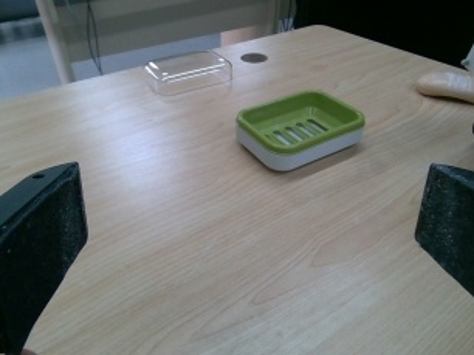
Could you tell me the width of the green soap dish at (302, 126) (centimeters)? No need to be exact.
13 centimeters
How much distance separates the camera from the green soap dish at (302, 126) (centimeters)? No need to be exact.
39 centimeters
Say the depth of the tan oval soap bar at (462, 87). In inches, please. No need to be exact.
18 inches
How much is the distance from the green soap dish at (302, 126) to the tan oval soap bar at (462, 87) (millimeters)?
244 millimeters
